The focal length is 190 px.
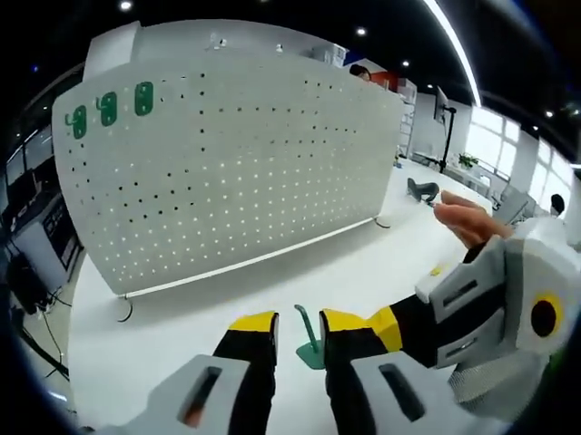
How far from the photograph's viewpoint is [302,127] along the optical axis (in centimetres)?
28.3

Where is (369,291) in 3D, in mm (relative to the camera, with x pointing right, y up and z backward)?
(140, -131, -326)

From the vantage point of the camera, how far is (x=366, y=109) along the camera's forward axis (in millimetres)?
326

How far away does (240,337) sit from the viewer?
83 mm

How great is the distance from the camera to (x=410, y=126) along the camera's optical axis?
141.10 inches

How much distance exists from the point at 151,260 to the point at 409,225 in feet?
2.234

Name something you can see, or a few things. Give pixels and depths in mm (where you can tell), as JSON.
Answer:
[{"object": "long light strip", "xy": [461, 54]}, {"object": "white table", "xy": [363, 264], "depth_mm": 391}]

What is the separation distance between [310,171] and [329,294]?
8.78 inches

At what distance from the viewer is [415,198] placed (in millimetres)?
737

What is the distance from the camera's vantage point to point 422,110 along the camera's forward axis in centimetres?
364.2

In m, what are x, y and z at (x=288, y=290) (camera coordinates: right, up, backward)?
(-0.013, -0.121, -0.323)

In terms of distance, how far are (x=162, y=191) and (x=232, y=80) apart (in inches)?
6.95

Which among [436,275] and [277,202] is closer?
[436,275]

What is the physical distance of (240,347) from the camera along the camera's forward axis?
0.075m

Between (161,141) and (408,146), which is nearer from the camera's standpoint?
(161,141)

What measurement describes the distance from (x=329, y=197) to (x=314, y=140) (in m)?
0.130

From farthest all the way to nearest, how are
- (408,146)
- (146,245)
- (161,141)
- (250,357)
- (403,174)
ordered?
(408,146) > (403,174) > (146,245) > (161,141) > (250,357)

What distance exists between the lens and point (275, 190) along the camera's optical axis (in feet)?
1.049
